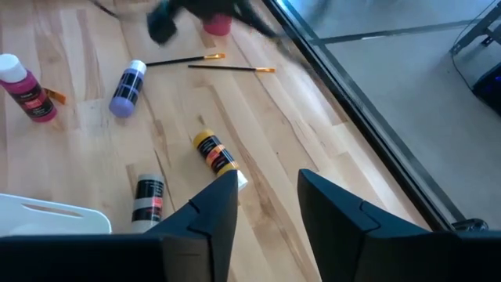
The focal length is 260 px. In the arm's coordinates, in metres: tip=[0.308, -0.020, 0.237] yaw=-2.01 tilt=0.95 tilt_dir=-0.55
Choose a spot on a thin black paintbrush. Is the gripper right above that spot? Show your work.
Thin black paintbrush: at (216, 56)
Spot straight below the gripper: (227, 264)
Offset right in the picture ≈ -0.042 m
Offset up in the picture ≈ 0.372 m
Picture right, in the arm's axes = (cos(yaw), sin(yaw)) = (cos(-2.01), sin(-2.01)) = (-0.425, -0.905)
Picture up, in the arm's axes = (-sin(yaw), cos(yaw)) = (0.905, -0.425)
Move = offset right · picture right + offset up · picture up = -0.042 · (-0.425, -0.905) + 0.372 · (0.905, -0.425) = (0.355, -0.120) m
Target = tip + move = (0.308, -0.020) + (0.355, -0.120) = (0.663, -0.140) m
Length of the move = √(0.355² + (-0.120)²) = 0.375 m
Lined up (within 0.02 m)? 0.375 ≥ 0.02, so no
